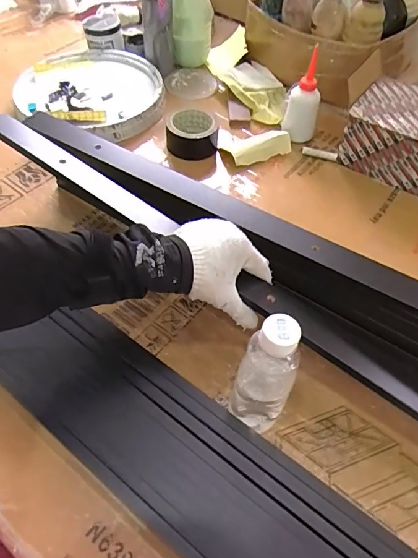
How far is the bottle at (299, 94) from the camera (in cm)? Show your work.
Opposite edges: (316, 44), (295, 143)
Physical size ≈ 18.1 cm
Apparent size = √((316 − 295)² + (143 − 44)²) = 101 px
Focal length ≈ 410 px
Distance = focal length × physical size ÷ apparent size = 410 × 18.1 ÷ 101 = 73.5 cm
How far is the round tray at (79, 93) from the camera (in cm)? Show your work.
Opposite edges: (17, 79), (163, 114)
Physical size ≈ 30.1 cm
Apparent size = √((163 − 17)² + (114 − 79)²) = 150 px
Distance = focal length × physical size ÷ apparent size = 410 × 30.1 ÷ 150 = 82.3 cm
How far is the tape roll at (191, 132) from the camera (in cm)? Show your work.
Opposite edges: (165, 134), (217, 134)
Physical size ≈ 9.7 cm
Apparent size = 217 − 165 = 52 px
Distance = focal length × physical size ÷ apparent size = 410 × 9.7 ÷ 52 = 76.5 cm
